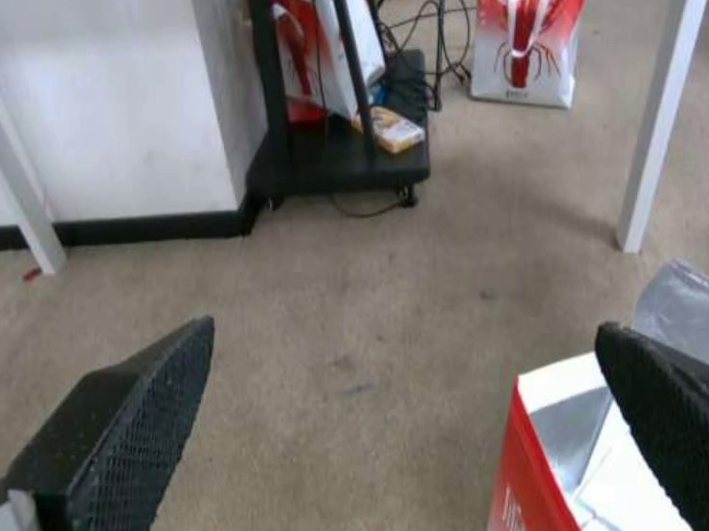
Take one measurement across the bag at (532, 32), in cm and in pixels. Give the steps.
True size ≈ 26.5 cm
Edges: (477, 29), (577, 36)
Size in the image = √((577 - 477)² + (36 - 29)²) = 100 px
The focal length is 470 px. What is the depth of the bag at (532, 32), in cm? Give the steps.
Depth = focal length · true size / size in the image = 470 · 26.5 / 100 = 124.5 cm
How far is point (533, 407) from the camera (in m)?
0.303
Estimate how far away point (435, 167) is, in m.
1.160
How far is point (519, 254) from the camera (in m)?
0.914
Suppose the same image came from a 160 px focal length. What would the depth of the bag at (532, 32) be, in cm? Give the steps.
Depth = focal length · true size / size in the image = 160 · 26.5 / 100 = 42.4 cm
